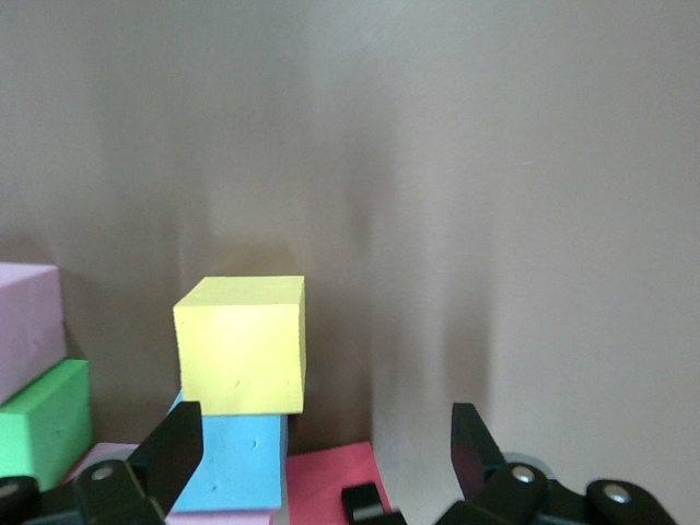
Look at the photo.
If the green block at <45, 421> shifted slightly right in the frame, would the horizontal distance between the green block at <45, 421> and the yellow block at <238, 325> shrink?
yes

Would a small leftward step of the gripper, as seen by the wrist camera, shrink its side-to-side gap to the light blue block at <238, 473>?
yes

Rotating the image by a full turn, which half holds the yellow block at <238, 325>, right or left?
left

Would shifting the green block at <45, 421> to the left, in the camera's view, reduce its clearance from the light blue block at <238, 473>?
no

